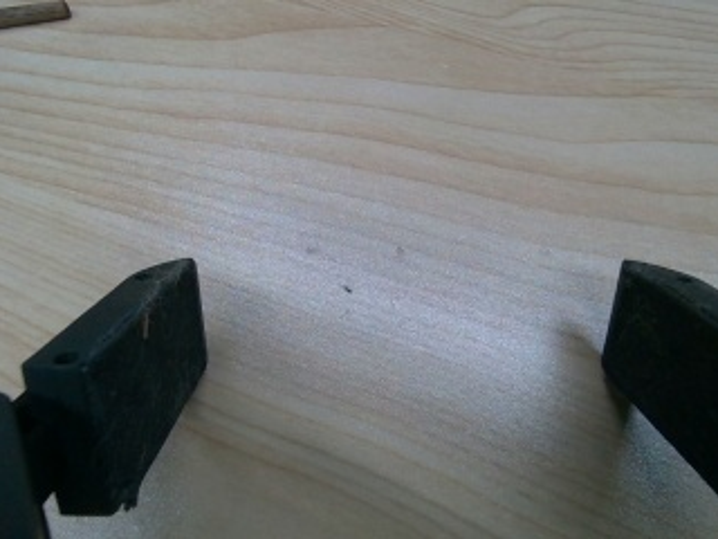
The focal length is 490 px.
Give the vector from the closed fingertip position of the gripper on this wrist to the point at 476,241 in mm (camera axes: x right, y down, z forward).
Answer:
(18, -13, 2)

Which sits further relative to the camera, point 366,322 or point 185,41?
point 185,41

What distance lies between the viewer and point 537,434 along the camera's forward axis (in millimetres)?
94

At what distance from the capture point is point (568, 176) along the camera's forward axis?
122mm

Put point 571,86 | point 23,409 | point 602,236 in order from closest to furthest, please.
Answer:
point 23,409
point 602,236
point 571,86

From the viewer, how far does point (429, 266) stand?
0.364 feet

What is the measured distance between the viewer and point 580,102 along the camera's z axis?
0.438 ft

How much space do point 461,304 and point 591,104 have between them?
72 millimetres

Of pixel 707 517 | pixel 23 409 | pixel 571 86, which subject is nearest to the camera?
pixel 23 409

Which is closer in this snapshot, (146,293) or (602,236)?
(146,293)

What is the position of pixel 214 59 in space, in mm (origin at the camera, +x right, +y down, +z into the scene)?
(-42, -61, 142)

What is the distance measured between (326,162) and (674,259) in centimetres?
8.6

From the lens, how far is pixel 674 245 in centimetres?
11.3

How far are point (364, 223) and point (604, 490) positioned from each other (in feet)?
0.241

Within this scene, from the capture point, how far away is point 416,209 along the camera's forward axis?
11.8 centimetres

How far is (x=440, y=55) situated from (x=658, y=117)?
0.062m

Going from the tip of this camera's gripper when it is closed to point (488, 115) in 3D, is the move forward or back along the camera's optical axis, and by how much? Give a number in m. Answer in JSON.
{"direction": "forward", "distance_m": 0.019}

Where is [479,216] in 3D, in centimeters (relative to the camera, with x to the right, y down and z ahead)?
(2.9, -1.3, 11.7)

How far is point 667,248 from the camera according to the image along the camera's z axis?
0.113 m

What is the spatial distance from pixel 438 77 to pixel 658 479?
110mm

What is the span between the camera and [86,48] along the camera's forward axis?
0.144 meters

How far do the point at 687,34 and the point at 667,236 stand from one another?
7.6cm

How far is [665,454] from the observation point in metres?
0.093

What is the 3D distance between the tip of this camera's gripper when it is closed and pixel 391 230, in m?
0.016

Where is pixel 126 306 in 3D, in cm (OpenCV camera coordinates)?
(-3.4, 0.5, 7.1)

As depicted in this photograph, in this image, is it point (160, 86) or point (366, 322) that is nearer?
point (366, 322)

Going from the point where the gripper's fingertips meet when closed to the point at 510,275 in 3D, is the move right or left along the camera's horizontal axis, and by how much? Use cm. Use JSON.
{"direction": "right", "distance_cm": 2.5}
